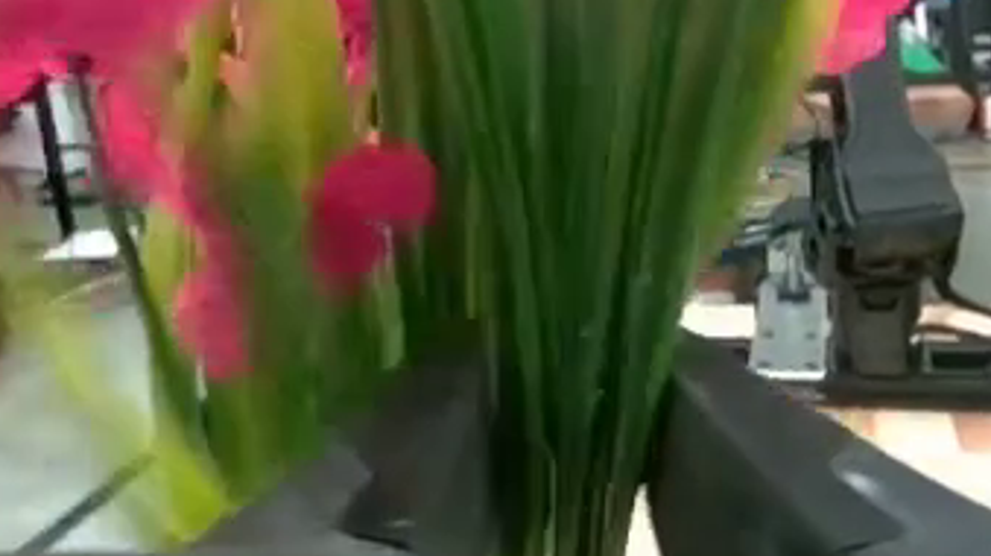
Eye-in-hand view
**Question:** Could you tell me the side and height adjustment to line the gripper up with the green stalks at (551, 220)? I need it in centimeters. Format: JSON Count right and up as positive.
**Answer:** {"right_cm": -0.2, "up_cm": 2.1}

